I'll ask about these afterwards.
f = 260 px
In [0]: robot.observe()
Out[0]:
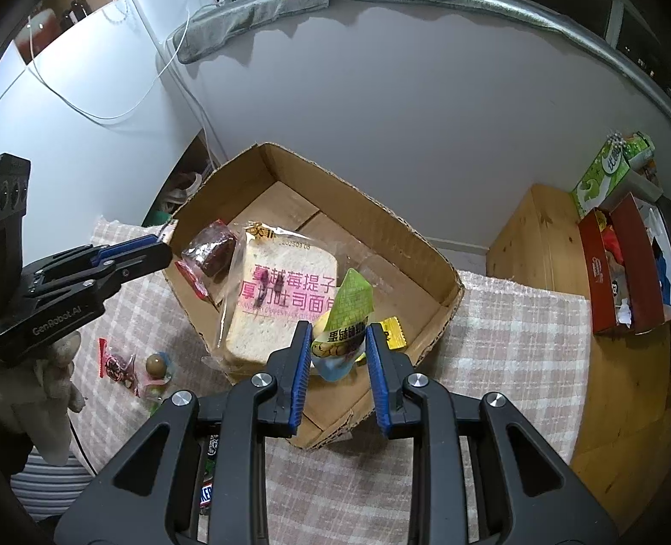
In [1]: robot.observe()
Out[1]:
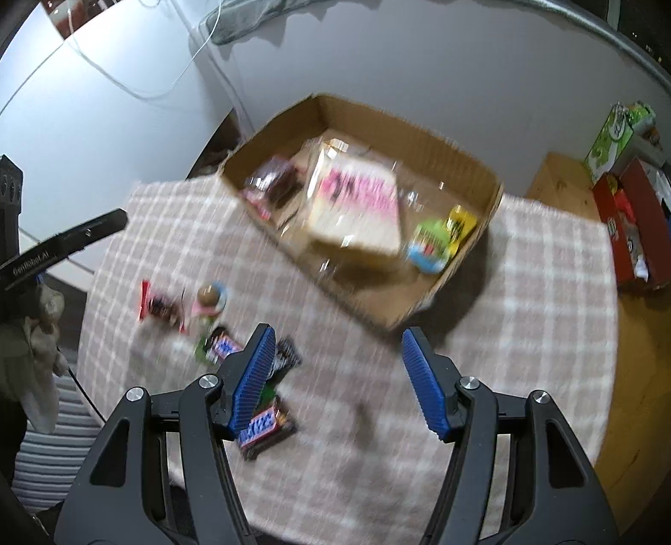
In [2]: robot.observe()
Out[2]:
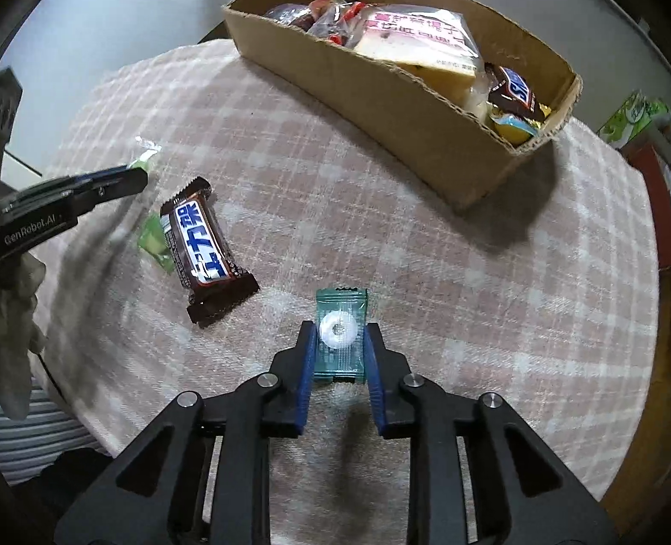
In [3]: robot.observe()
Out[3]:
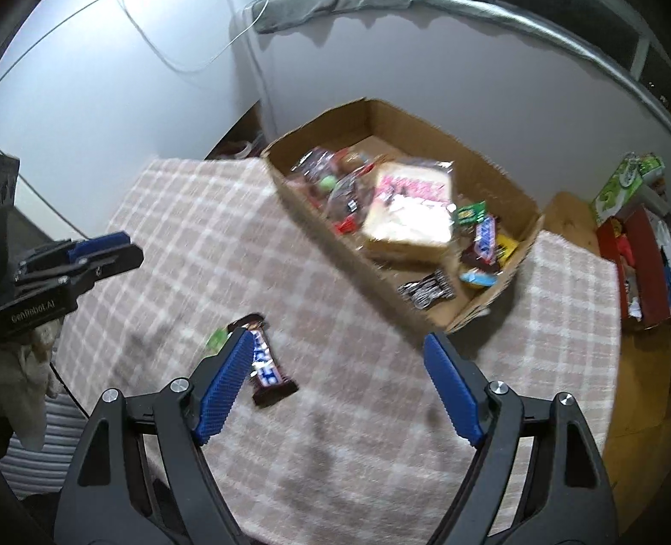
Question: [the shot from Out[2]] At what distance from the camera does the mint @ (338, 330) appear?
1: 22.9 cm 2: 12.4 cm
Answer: 2: 12.4 cm

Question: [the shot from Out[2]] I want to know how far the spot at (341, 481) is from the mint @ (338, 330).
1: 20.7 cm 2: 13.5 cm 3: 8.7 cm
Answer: 3: 8.7 cm

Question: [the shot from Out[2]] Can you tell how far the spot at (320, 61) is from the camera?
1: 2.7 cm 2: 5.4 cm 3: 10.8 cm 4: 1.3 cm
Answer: 3: 10.8 cm

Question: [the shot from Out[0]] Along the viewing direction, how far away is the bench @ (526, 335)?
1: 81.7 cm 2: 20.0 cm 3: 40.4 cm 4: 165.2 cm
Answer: 2: 20.0 cm

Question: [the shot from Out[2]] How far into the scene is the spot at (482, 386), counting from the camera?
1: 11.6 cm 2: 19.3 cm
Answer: 1: 11.6 cm

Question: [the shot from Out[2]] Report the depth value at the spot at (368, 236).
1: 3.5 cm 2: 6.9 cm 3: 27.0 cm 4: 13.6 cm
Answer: 4: 13.6 cm

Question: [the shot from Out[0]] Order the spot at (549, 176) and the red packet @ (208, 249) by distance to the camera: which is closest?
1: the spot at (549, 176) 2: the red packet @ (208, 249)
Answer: 2: the red packet @ (208, 249)

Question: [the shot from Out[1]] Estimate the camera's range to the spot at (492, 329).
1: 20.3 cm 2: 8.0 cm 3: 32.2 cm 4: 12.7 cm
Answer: 1: 20.3 cm

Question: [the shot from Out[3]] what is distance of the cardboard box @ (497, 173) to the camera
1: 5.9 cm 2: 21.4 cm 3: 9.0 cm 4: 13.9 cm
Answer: 2: 21.4 cm

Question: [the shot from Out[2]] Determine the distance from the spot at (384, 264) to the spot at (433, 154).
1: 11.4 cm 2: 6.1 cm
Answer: 2: 6.1 cm

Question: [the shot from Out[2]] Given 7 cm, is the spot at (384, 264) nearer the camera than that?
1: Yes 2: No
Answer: 2: No

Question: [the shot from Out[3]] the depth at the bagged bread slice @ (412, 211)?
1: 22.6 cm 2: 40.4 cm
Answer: 1: 22.6 cm

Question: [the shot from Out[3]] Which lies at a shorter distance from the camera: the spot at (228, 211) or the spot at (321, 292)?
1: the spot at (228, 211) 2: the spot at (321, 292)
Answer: 2: the spot at (321, 292)

